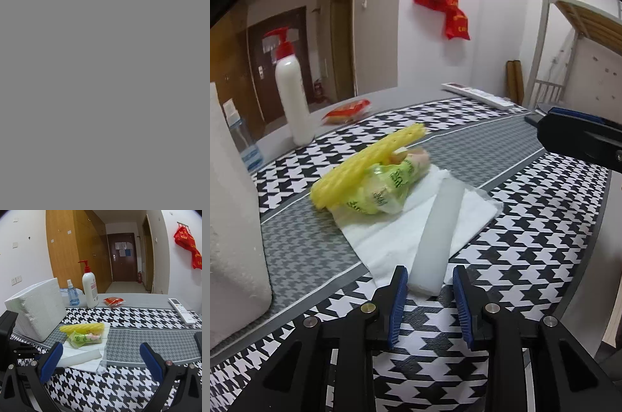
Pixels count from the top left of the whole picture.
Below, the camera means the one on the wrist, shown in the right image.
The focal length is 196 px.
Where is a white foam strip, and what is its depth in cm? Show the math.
Position in the image: (438, 235)
Opposite edges: (422, 233), (452, 241)
Apparent size = √((452 - 422)² + (241 - 233)²) = 31 px
True size ≈ 2.3 cm
Distance = focal length × true size / apparent size = 196 × 2.3 / 31 = 14.5 cm
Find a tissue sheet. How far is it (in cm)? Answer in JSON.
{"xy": [396, 241], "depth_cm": 14.4}
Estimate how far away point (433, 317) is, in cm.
11.5
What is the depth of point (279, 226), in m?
0.151
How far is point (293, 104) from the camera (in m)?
0.182
